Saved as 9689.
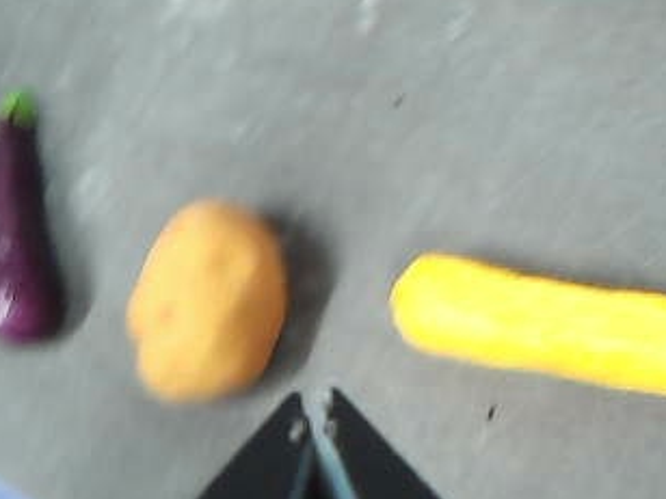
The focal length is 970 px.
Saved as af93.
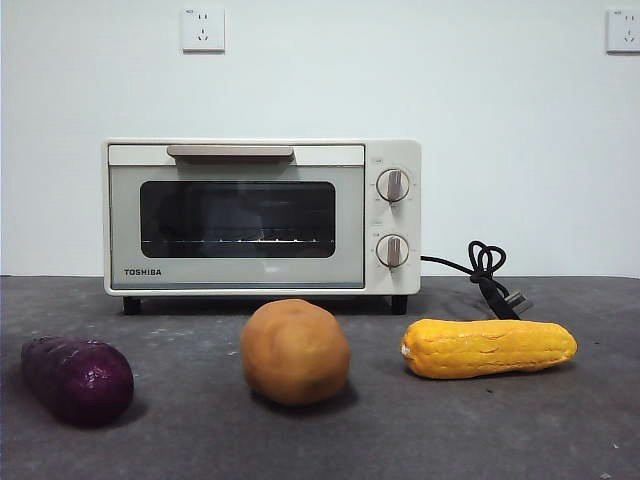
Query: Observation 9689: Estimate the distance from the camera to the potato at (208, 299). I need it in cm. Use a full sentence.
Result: The range from the camera to the potato at (208, 299) is 39.7 cm.
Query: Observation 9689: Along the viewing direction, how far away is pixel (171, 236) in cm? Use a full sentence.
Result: Relative to the camera, pixel (171, 236) sits at a depth of 42.2 cm.
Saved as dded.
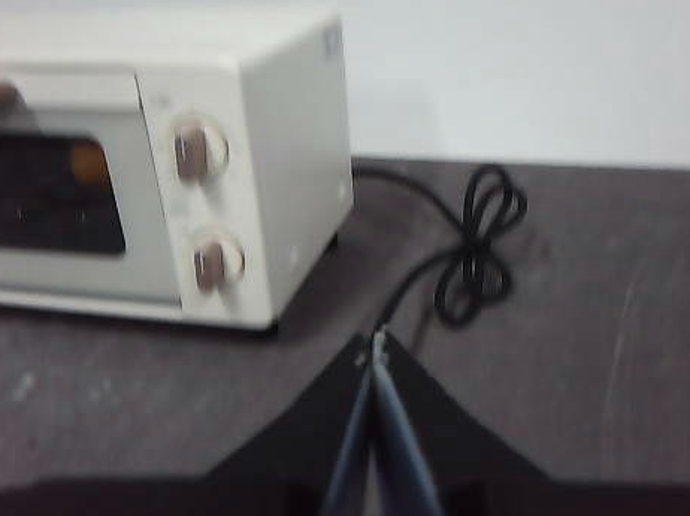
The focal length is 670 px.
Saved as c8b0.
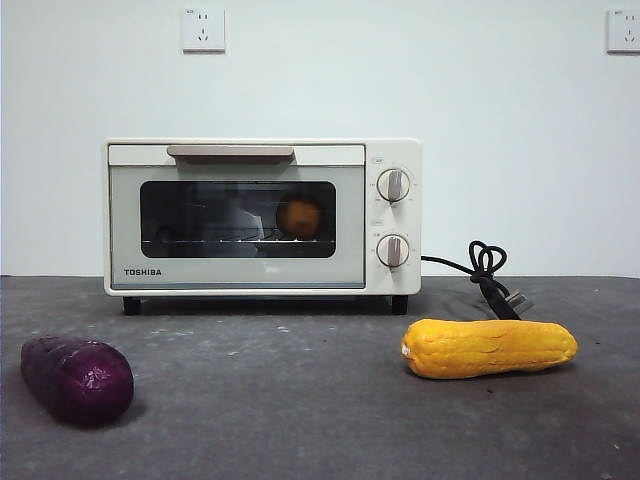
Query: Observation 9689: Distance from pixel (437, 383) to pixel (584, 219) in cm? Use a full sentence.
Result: The direct distance between pixel (584, 219) and pixel (437, 383) works out to 9.3 cm.
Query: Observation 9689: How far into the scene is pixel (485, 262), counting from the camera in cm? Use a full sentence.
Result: The image puts pixel (485, 262) at a depth of 41.9 cm.
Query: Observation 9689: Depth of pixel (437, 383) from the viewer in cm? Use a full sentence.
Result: The estimated depth of pixel (437, 383) from the camera is 40.4 cm.
